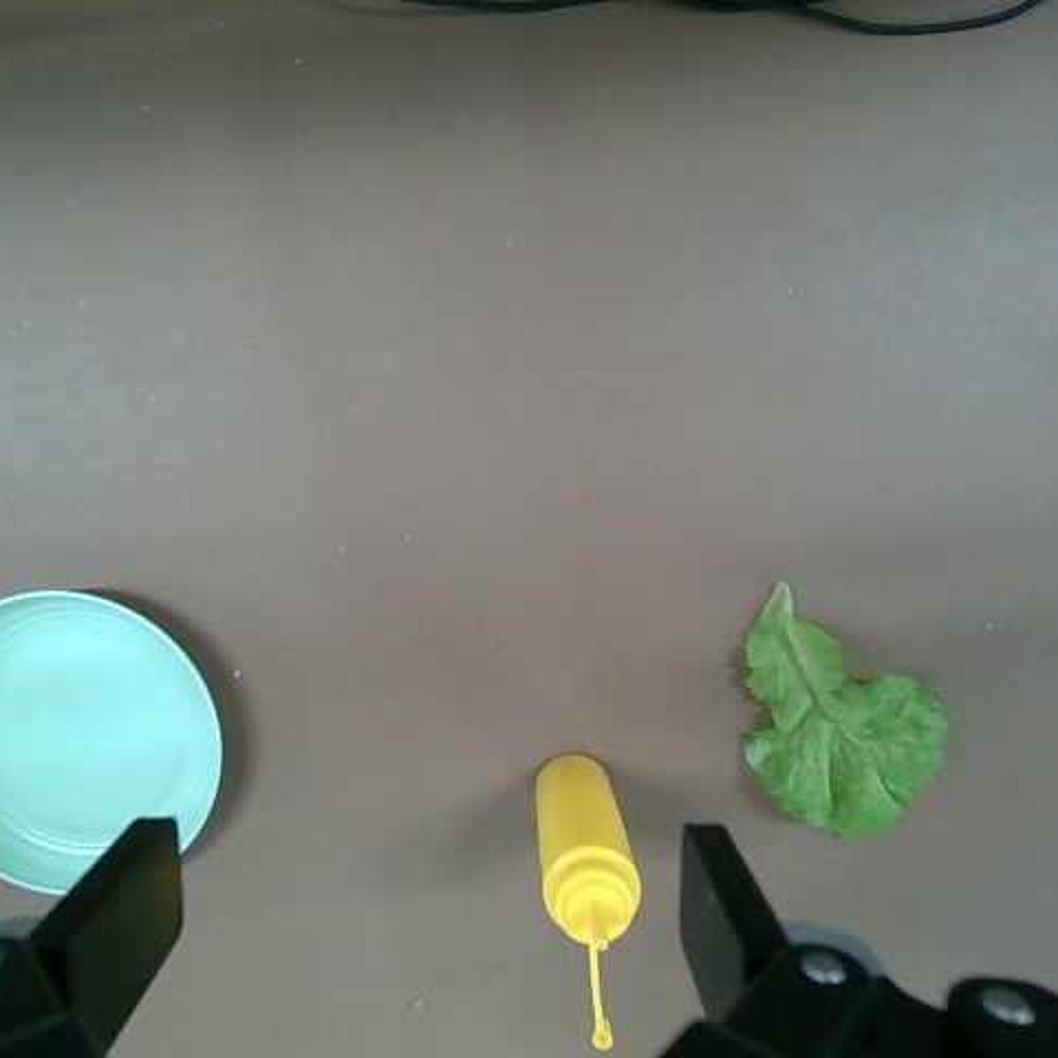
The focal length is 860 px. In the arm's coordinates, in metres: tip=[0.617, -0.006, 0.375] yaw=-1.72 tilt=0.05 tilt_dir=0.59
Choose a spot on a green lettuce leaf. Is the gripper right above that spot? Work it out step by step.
Green lettuce leaf: pixel (849, 750)
Spot straight below the gripper: (491, 579)
Error right in the picture ≈ 0.225 m
Error up in the picture ≈ -0.110 m
Picture right, in the arm's axes = (cos(yaw), sin(yaw)) = (cos(-1.72), sin(-1.72)) = (-0.149, -0.989)
Picture up, in the arm's axes = (-sin(yaw), cos(yaw)) = (0.989, -0.149)
Move = error right · picture right + error up · picture up = 0.225 · (-0.149, -0.989) + (-0.110) · (0.989, -0.149) = (-0.142, -0.206) m
Goal = tip + move = (0.617, -0.006) + (-0.142, -0.206) = (0.475, -0.212) m
Length of the move = √((-0.142)² + (-0.206)²) = 0.250 m
Lined up (within 0.02 m)? 0.250 ≥ 0.02, so no
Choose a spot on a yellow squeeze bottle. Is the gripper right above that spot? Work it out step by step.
Yellow squeeze bottle: pixel (585, 854)
Spot straight below the gripper: (491, 579)
Error right in the picture ≈ 0.048 m
Error up in the picture ≈ -0.119 m
Picture right, in the arm's axes = (cos(yaw), sin(yaw)) = (cos(-1.72), sin(-1.72)) = (-0.149, -0.989)
Picture up, in the arm's axes = (-sin(yaw), cos(yaw)) = (0.989, -0.149)
Move = error right · picture right + error up · picture up = 0.048 · (-0.149, -0.989) + (-0.119) · (0.989, -0.149) = (-0.125, -0.030) m
Goal = tip + move = (0.617, -0.006) + (-0.125, -0.030) = (0.492, -0.036) m
Length of the move = √((-0.125)² + (-0.030)²) = 0.129 m
Lined up (within 0.02 m)? 0.129 ≥ 0.02, so no
